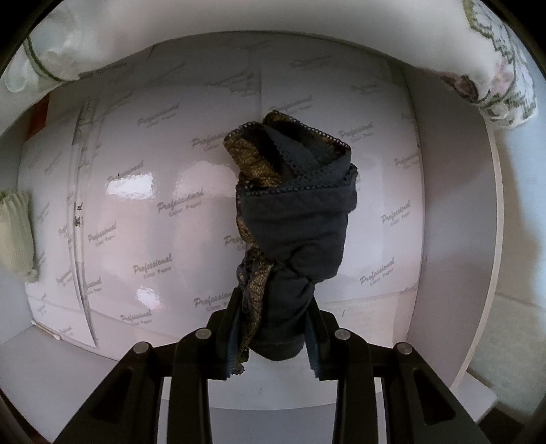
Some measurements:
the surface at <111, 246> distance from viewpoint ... 0.13 meters.
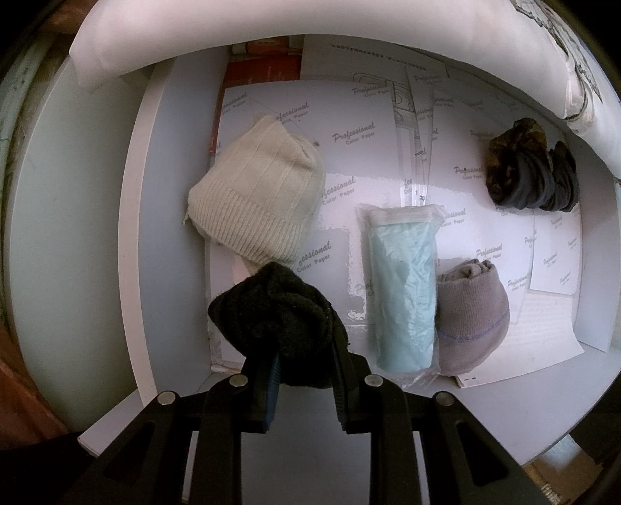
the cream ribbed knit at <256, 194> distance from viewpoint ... 0.11 meters.
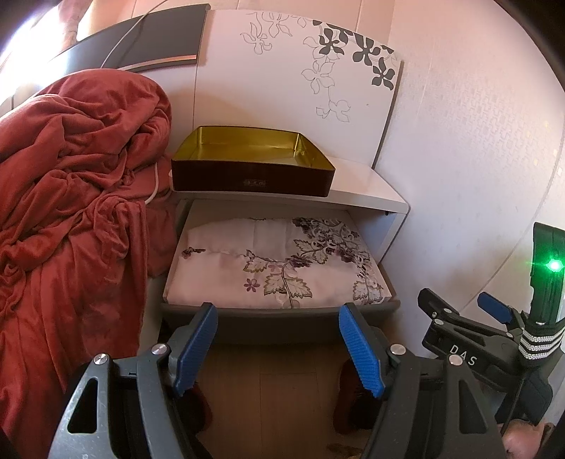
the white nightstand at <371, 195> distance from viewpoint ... 0.46 meters.
